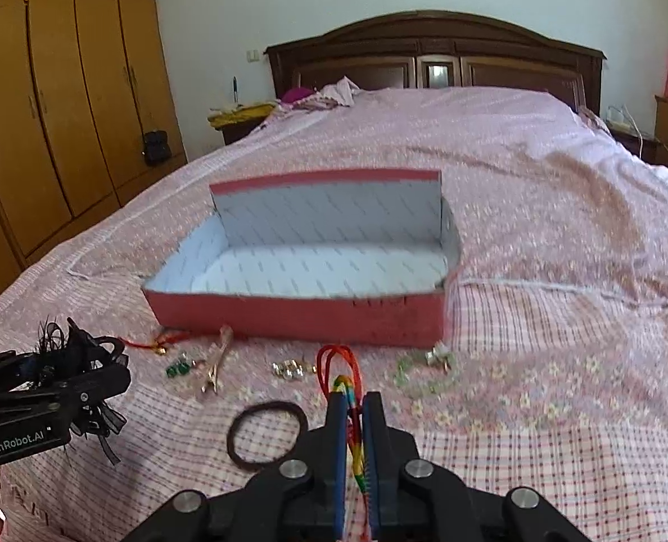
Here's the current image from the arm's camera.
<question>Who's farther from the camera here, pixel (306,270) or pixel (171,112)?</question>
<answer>Pixel (171,112)</answer>
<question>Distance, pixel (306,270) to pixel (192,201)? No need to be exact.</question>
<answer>17 inches</answer>
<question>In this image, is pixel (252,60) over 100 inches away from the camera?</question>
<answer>No</answer>
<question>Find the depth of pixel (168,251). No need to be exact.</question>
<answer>18 inches</answer>
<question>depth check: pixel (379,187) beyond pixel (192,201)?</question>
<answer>No</answer>
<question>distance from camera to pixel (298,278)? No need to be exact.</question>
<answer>14 inches</answer>
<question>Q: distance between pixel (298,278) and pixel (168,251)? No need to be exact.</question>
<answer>10 inches</answer>
